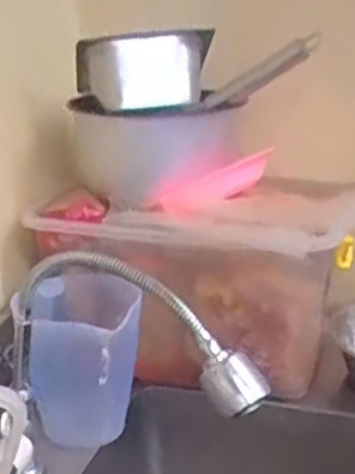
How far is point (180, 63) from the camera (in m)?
0.889
